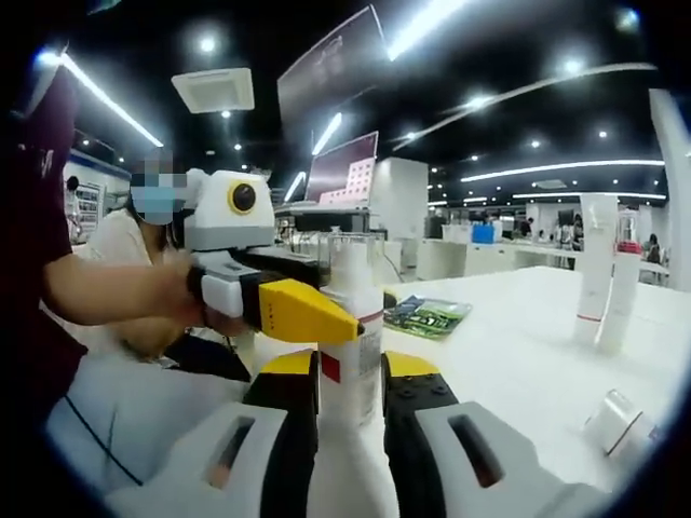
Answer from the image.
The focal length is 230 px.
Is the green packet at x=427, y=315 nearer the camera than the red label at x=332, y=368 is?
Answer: no
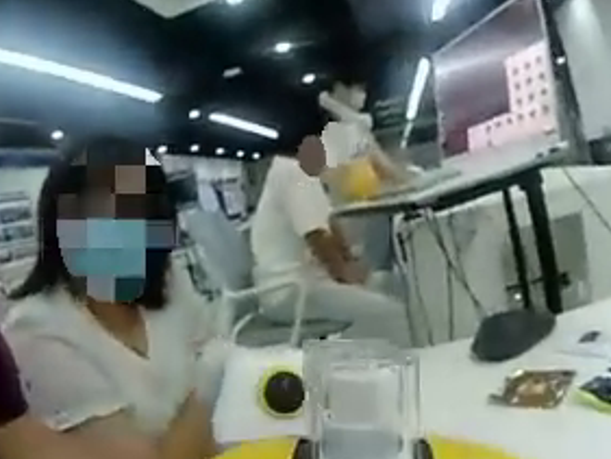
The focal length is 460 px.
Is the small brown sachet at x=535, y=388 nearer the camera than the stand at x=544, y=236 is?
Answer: yes
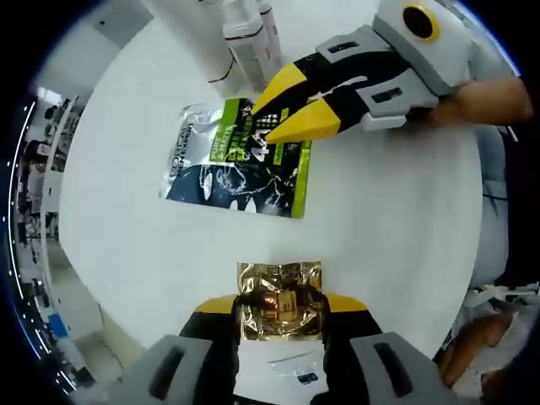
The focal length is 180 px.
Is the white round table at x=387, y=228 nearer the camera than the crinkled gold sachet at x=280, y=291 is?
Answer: no
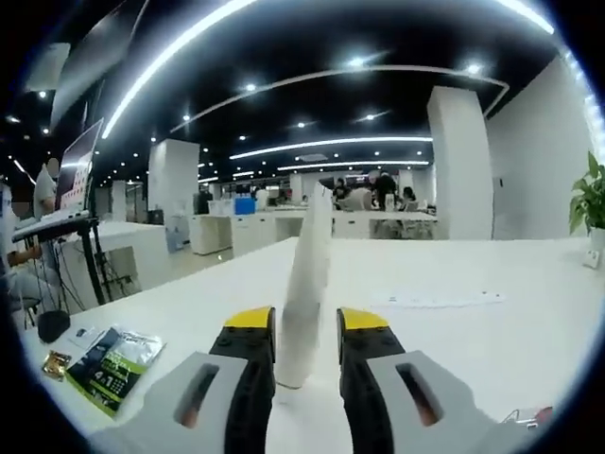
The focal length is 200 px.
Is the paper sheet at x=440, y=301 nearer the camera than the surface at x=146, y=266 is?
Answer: yes
